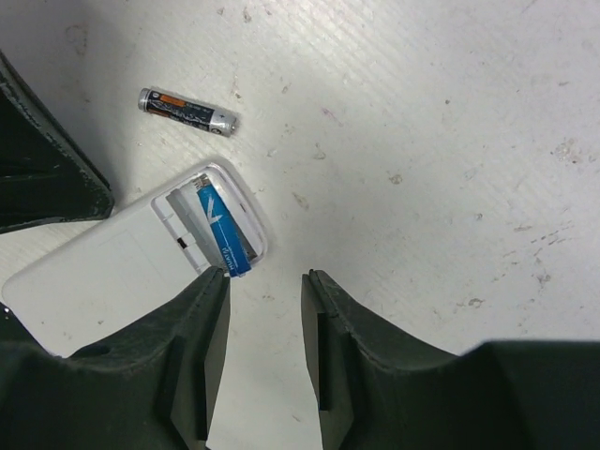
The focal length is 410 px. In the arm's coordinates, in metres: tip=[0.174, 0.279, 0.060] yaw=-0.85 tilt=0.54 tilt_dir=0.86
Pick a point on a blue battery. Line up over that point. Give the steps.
Blue battery: pixel (218, 216)
Going straight down, the gripper lands at: (275, 226)
Gap right in the image ≈ -0.025 m
Gap up in the image ≈ 0.008 m
Image right, in the arm's axes = (cos(yaw), sin(yaw)) = (cos(-0.85), sin(-0.85)) = (0.660, -0.751)
Image up, in the arm's axes = (-sin(yaw), cos(yaw)) = (0.751, 0.660)
Move = gap right × image right + gap up × image up = -0.025 × (0.660, -0.751) + 0.008 × (0.751, 0.660) = (-0.010, 0.024) m
Target = tip + move = (0.174, 0.279) + (-0.010, 0.024) = (0.164, 0.303) m
Distance to move = √((-0.010)² + 0.024²) = 0.026 m
Lined up to begin with (within 0.02 m)? 0.026 ≥ 0.02, so no
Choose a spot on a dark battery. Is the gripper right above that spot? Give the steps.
Dark battery: pixel (207, 117)
Going straight down, the gripper lands at: (275, 226)
Gap right in the image ≈ -0.029 m
Gap up in the image ≈ 0.052 m
Image right, in the arm's axes = (cos(yaw), sin(yaw)) = (cos(-0.85), sin(-0.85)) = (0.660, -0.751)
Image up, in the arm's axes = (-sin(yaw), cos(yaw)) = (0.751, 0.660)
Move = gap right × image right + gap up × image up = -0.029 × (0.660, -0.751) + 0.052 × (0.751, 0.660) = (0.020, 0.056) m
Target = tip + move = (0.174, 0.279) + (0.020, 0.056) = (0.194, 0.335) m
Distance to move = √(0.020² + 0.056²) = 0.059 m
Lined up (within 0.02 m)? 0.059 ≥ 0.02, so no
